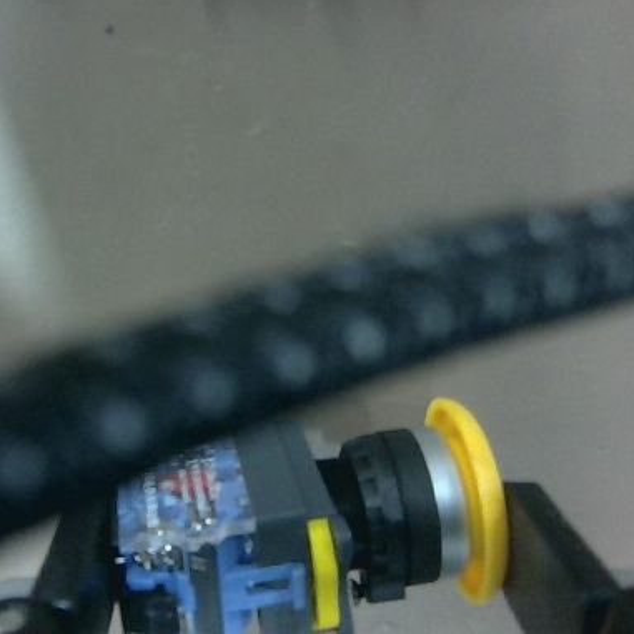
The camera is 151 mm above the work surface.
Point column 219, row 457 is 25 mm above the work surface.
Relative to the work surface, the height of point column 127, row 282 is 0 mm.
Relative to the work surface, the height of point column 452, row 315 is 0 mm.
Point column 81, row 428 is 22 mm above the work surface.
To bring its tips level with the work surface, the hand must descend 16 mm.
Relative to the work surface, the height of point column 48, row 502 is 29 mm.
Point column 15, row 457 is 26 mm above the work surface.
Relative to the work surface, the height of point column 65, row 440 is 23 mm.
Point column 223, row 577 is 41 mm above the work surface.
